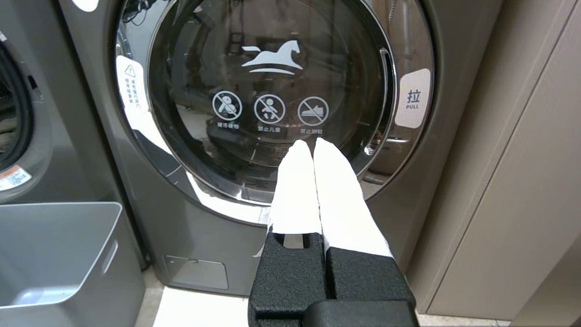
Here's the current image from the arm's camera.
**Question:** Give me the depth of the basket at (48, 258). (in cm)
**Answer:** 76.5

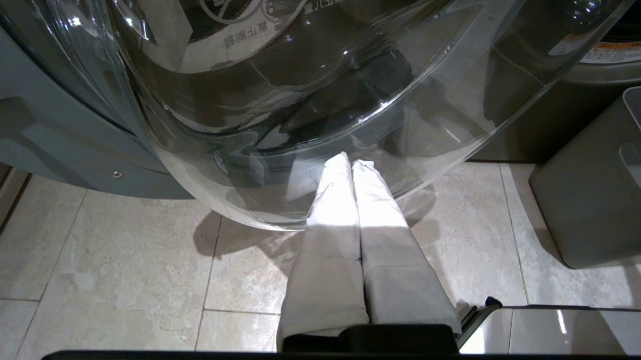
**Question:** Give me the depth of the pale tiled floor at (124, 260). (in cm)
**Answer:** 70.6

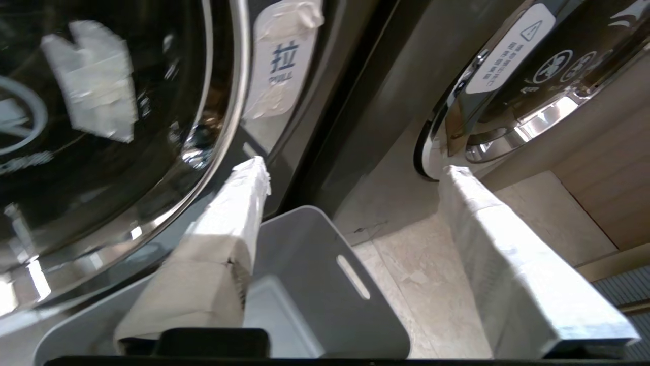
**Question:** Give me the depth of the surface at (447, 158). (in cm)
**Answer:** 52.7

